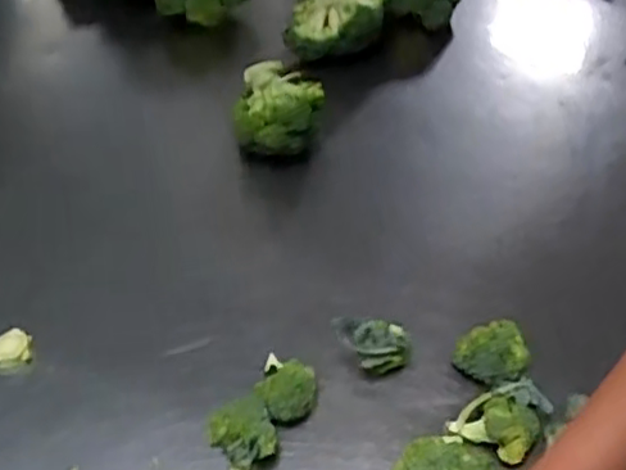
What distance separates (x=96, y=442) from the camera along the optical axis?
0.717 meters

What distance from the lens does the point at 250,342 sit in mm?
795

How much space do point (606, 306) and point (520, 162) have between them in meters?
0.230

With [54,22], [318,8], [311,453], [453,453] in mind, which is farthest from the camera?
[54,22]

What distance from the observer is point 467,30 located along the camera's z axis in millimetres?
1140

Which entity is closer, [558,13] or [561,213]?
[561,213]

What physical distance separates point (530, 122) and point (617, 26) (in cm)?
18.3

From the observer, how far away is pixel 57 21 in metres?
1.235

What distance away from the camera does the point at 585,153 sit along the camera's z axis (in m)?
0.945

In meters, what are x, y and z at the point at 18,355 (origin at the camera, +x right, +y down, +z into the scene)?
(-0.288, 0.117, 0.772)

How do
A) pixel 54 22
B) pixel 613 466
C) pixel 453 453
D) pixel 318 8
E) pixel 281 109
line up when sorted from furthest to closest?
pixel 54 22, pixel 318 8, pixel 281 109, pixel 453 453, pixel 613 466

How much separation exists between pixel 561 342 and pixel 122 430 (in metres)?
0.435

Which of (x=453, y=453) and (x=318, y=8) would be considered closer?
(x=453, y=453)

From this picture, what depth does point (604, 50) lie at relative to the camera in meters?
1.040

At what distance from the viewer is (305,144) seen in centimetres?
93.2

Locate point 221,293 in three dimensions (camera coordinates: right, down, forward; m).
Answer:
(-0.096, 0.061, 0.832)

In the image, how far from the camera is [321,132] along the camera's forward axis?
92.8 centimetres

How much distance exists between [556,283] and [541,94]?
35.9cm

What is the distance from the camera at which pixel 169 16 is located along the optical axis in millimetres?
1096

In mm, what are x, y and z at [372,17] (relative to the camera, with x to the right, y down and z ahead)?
(79, -288, 1059)

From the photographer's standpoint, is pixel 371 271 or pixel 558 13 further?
pixel 558 13

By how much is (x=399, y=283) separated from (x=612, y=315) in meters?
0.218

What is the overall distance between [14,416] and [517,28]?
89.4cm
